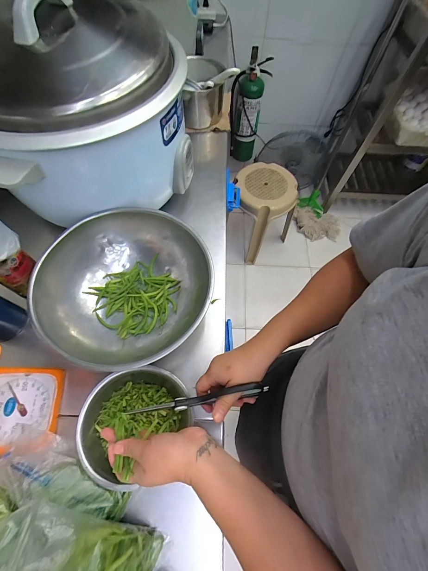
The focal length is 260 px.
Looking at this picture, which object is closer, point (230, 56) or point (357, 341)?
point (357, 341)

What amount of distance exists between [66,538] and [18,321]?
1.265ft

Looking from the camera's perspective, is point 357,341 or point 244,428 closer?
point 357,341

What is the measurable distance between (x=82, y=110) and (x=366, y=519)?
561 millimetres

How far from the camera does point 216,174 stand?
750mm

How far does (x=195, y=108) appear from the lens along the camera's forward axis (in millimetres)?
745

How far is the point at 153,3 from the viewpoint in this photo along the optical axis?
598 millimetres

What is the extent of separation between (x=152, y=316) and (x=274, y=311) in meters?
1.031

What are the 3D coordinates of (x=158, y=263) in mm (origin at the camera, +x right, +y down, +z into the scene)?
(-123, -49, 570)

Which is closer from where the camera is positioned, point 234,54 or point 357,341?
point 357,341

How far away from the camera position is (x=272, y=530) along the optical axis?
26.2cm

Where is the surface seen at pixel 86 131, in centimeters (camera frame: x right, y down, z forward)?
(-18.7, -22.6, 38.0)

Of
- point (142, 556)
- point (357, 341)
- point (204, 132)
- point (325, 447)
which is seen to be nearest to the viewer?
point (357, 341)

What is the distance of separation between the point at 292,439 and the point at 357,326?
159 millimetres

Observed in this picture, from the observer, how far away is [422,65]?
0.907 meters

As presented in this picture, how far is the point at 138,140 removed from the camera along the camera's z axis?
1.665 feet

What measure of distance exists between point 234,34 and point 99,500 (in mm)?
1494

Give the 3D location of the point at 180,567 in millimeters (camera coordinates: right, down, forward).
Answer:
(-49, 422, 388)

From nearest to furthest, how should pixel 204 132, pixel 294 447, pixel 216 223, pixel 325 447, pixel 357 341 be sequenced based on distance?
pixel 357 341, pixel 325 447, pixel 294 447, pixel 216 223, pixel 204 132

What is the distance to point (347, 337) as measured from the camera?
240 millimetres

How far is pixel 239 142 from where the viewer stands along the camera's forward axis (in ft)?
5.089

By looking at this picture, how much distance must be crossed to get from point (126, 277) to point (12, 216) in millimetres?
350

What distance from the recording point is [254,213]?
1.290 meters
